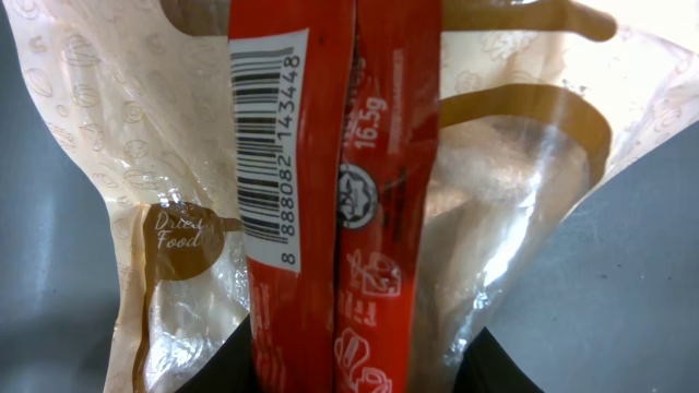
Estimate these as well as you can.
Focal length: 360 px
distance camera the surface at (679, 97)
No need to be exact. Say it as you would aloud. eight centimetres
distance camera the surface at (565, 317)
No need to be exact. Say it as you would aloud. ten centimetres
distance camera the surface at (578, 116)
No need to be exact. Say it as you would aloud. eight centimetres
distance camera the surface at (454, 354)
No need to be exact. Say it as you would aloud. seven centimetres
distance camera the surface at (606, 285)
No need to be exact. Say it as you would aloud. nine centimetres
distance camera the surface at (651, 369)
No need to be exact. Say it as you would aloud. ten centimetres
